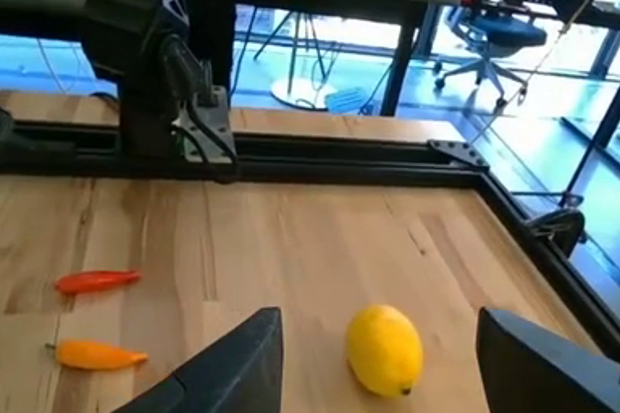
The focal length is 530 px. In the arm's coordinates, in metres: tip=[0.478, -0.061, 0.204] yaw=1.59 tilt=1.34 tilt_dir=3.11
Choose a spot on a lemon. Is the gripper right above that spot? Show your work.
Lemon: pixel (383, 341)
Spot straight below the gripper: below the picture
Offset right in the picture ≈ 0.049 m
Offset up in the picture ≈ 0.165 m
Picture right, in the arm's axes = (cos(yaw), sin(yaw)) = (cos(1.59), sin(1.59)) = (-0.019, 1.000)
Picture up, in the arm's axes = (-sin(yaw), cos(yaw)) = (-1.000, -0.019)
Move = offset right · picture right + offset up · picture up = 0.049 · (-0.019, 1.000) + 0.165 · (-1.000, -0.019) = (-0.166, 0.046) m
Goal = tip + move = (0.478, -0.061) + (-0.166, 0.046) = (0.312, -0.015) m
Length of the move = √((-0.166)² + 0.046²) = 0.172 m
Lined up (within 0.02 m)? 0.172 ≥ 0.02, so no
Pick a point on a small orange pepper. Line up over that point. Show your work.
Small orange pepper: pixel (81, 354)
Spot straight below the gripper: below the picture
Offset right in the picture ≈ -0.139 m
Offset up in the picture ≈ 0.150 m
Picture right, in the arm's axes = (cos(yaw), sin(yaw)) = (cos(1.59), sin(1.59)) = (-0.019, 1.000)
Picture up, in the arm's axes = (-sin(yaw), cos(yaw)) = (-1.000, -0.019)
Move = offset right · picture right + offset up · picture up = -0.139 · (-0.019, 1.000) + 0.150 · (-1.000, -0.019) = (-0.147, -0.142) m
Goal = tip + move = (0.478, -0.061) + (-0.147, -0.142) = (0.331, -0.203) m
Length of the move = √((-0.147)² + (-0.142)²) = 0.204 m
Already lined up (within 0.02 m)? 0.204 ≥ 0.02, so no
